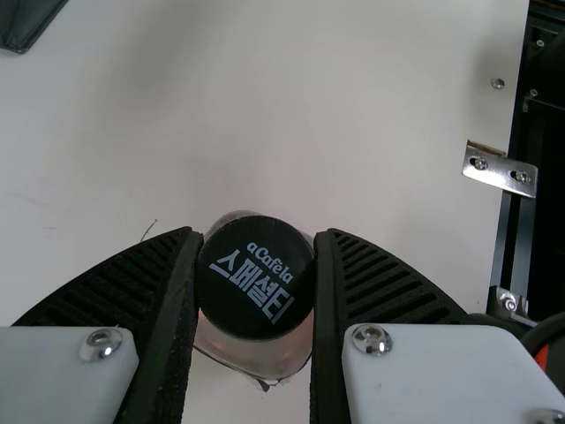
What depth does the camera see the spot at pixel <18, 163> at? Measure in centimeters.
That's 28.9 centimeters.
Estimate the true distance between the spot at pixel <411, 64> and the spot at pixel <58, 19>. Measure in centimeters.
approx 35.8 centimeters
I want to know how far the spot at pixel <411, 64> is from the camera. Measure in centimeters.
The spot at pixel <411, 64> sits about 35.1 centimeters away.
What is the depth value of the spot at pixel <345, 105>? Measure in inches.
Maybe 13.0 inches.
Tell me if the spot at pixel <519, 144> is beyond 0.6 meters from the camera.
No
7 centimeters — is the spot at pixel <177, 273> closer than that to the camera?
No
